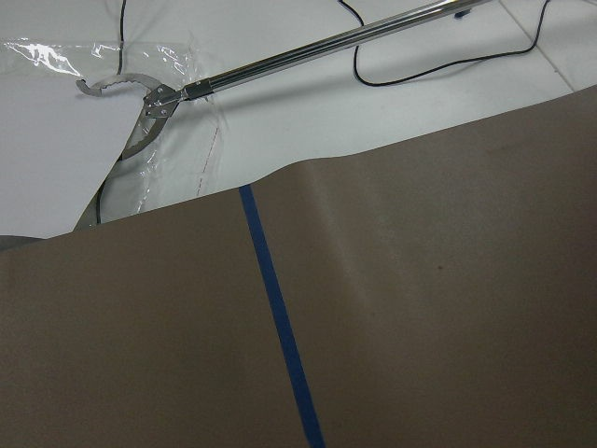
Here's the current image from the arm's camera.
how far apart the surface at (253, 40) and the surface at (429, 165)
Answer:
36.3 centimetres.
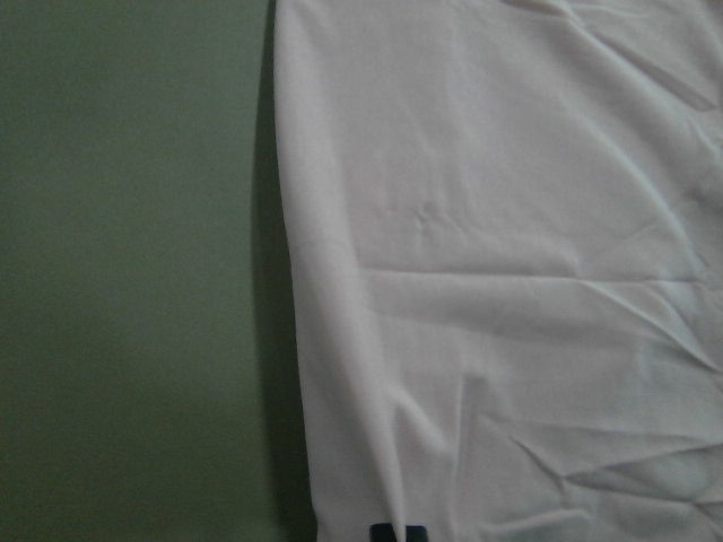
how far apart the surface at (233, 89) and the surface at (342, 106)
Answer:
4.0 centimetres.
